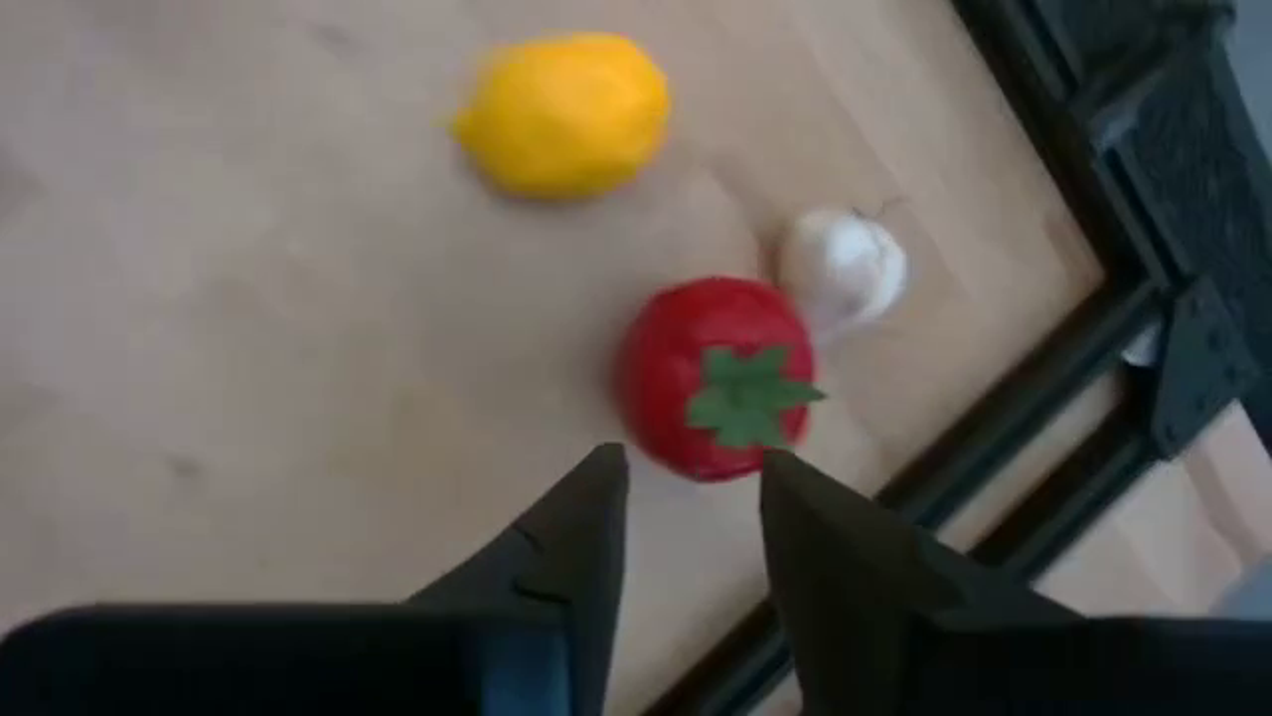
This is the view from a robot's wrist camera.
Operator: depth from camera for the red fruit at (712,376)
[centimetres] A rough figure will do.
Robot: approx. 19 centimetres
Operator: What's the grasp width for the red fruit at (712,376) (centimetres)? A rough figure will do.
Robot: approx. 6 centimetres
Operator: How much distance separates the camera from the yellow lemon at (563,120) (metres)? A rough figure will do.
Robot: approx. 0.18 metres
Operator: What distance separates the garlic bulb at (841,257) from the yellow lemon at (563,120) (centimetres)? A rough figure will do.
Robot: approx. 10 centimetres
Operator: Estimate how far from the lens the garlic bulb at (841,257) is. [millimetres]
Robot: approx. 216 millimetres
